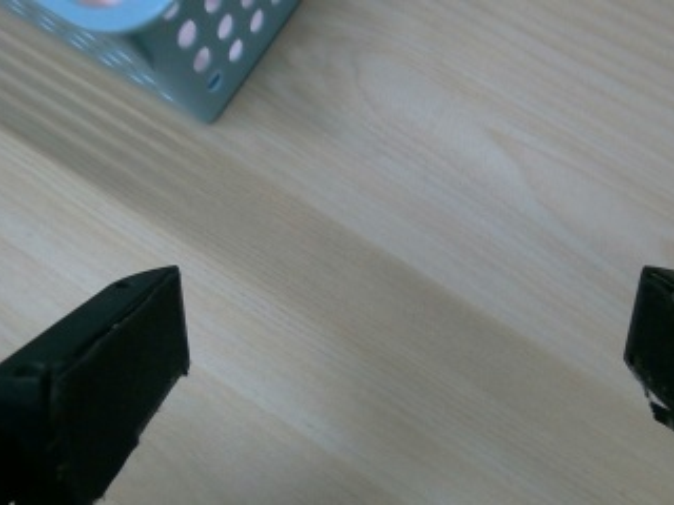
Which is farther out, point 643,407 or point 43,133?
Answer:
point 43,133
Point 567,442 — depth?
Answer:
17.6 cm
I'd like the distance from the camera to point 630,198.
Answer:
18.7 cm
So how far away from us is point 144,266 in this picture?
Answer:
19.8 cm
